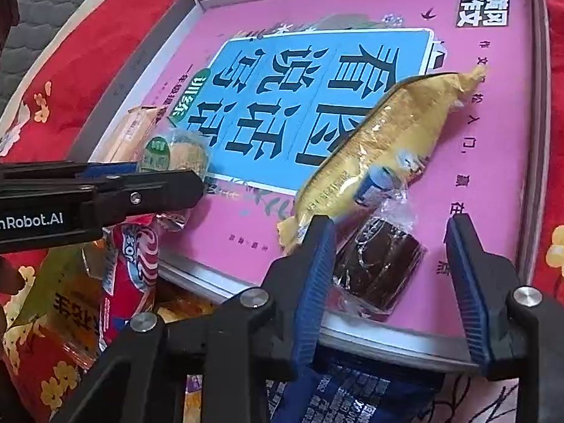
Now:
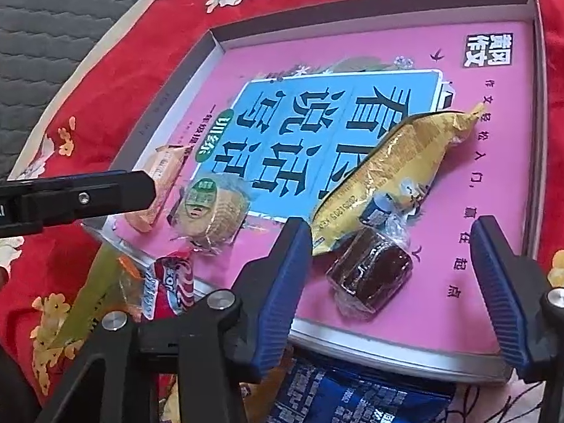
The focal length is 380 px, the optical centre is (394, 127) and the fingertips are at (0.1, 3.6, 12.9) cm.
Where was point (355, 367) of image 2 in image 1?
[333, 351]
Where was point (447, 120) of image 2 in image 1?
[448, 82]
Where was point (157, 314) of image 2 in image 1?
[118, 288]
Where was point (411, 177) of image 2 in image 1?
[409, 148]
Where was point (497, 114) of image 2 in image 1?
[492, 77]
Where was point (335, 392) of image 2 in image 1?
[309, 379]
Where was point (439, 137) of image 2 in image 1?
[438, 101]
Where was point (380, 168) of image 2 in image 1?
[374, 139]
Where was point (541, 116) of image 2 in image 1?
[541, 81]
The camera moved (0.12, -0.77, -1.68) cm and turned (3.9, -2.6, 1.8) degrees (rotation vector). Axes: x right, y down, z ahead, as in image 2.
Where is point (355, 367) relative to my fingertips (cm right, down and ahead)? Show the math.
Match in image 1: (333, 351)
Lens distortion: too large to triangulate
Estimated depth ≈ 13.0 cm
Right of the camera ≈ -1.5 cm
Down from the camera ≈ 9.7 cm
Offset = (right, down, depth) - fingertips = (-1.5, 9.7, 13.0) - (0.1, 3.6, 12.9) = (-1.6, 6.1, 0.1) cm
Would the fingertips close on that exact spot? no
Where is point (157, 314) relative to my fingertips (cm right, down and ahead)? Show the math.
Match in image 1: (118, 288)
Lens distortion: too large to triangulate
Estimated depth ≈ 12.8 cm
Right of the camera ≈ -10.4 cm
Down from the camera ≈ 8.2 cm
Offset = (right, down, depth) - fingertips = (-10.4, 8.2, 12.8) - (0.1, 3.6, 12.9) = (-10.5, 4.6, -0.1) cm
Would the fingertips close on that exact spot? no
